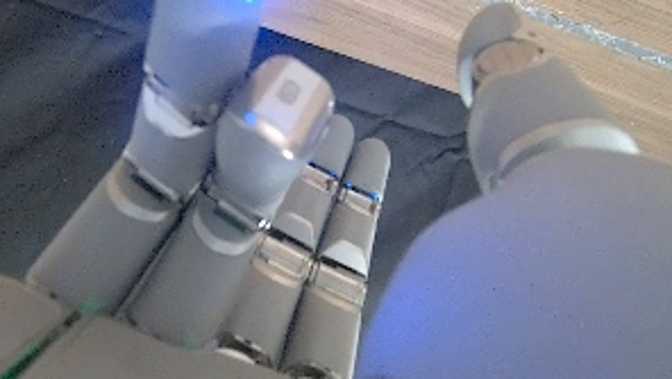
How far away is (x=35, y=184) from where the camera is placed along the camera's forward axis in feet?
1.899

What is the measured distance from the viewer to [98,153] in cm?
59.5

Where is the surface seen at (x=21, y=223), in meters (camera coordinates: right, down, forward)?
(-0.389, 0.039, 0.576)

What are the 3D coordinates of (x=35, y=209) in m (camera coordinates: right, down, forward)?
(-0.373, 0.023, 0.579)

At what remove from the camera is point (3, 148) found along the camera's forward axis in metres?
0.568

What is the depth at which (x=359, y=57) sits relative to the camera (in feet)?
2.096

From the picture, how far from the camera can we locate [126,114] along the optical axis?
0.601m

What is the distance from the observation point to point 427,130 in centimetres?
69.8

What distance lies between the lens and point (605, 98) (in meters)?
0.557

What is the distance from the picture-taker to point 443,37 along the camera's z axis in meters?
0.502

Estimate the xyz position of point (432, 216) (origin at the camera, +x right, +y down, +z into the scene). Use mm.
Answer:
(126, 37, 709)

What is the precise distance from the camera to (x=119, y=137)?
600 mm
